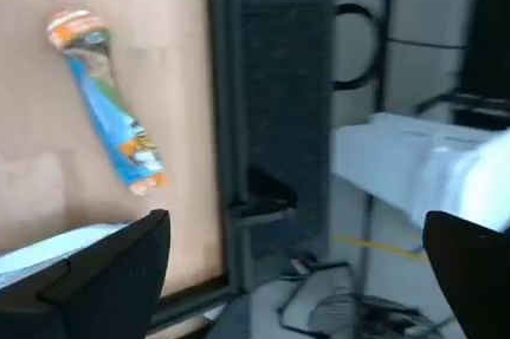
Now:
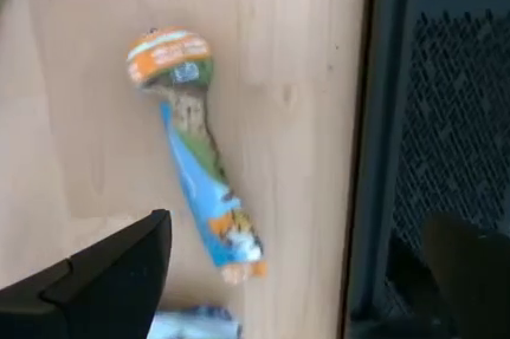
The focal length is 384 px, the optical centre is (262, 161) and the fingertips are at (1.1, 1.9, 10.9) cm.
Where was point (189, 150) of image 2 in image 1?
[101, 92]
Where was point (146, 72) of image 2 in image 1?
[65, 38]
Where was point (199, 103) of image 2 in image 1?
[105, 58]
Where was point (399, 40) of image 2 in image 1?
[230, 16]
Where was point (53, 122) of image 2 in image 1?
out of view
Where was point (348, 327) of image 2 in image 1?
[227, 219]
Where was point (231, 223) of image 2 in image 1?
[136, 146]
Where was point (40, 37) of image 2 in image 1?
out of view
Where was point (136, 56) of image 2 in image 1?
[55, 27]
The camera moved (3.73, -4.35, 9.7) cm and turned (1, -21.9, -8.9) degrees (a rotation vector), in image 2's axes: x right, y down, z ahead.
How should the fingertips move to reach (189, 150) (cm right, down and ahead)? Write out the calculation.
Match in image 1: (101, 92)
Lens distortion: small
Without the rotation = (101, 92) rotated by (-1, 21.9, 8.9) degrees = (267, 92)
Disparity in x = 267 - 189 = 78 px
Pixels from centre = 267 - 262 = 5 px
Depth = (focal length * move right - pixels from centre * move ahead) / disparity = (384 * 3.73 - 5 * 9.7) / 78 = (1432.32 - 48.5) / 78 = 1383.82 / 78 = 17.7 cm
Right of the camera = (x - centre x) * depth / focal length = (189 - 262) * 17.7 / 384 = -3.4 cm
Down from the camera = (y - centre y) * depth / focal length = (150 - 161) * 17.7 / 384 = -0.5 cm
From the fingertips = (right, down, depth) - fingertips = (-3.4, -0.5, 17.7) - (1.1, 1.9, 10.9) = (-4.5, -2.4, 6.8) cm
If I closed now, would that point be between the fingertips? no
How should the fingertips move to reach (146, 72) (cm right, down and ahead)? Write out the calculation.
Match in image 1: (65, 38)
Lens distortion: small
Without the rotation = (65, 38) rotated by (-1, 21.9, 8.9) degrees = (245, 42)
Disparity in x = 245 - 146 = 99 px
Pixels from centre = 245 - 262 = -17 px
Depth = (focal length * move right - pixels from centre * move ahead) / disparity = (384 * 3.73 - (-17) * 9.7) / 99 = (1432.32 - (-164.9)) / 99 = 1597.22 / 99 = 16.1 cm
Right of the camera = (x - centre x) * depth / focal length = (146 - 262) * 16.1 / 384 = -4.9 cm
Down from the camera = (y - centre y) * depth / focal length = (72 - 161) * 16.1 / 384 = -3.7 cm
From the fingertips = (right, down, depth) - fingertips = (-4.9, -3.7, 16.1) - (1.1, 1.9, 10.9) = (-6.0, -5.6, 5.2) cm
If I closed now, would that point be between the fingertips? no
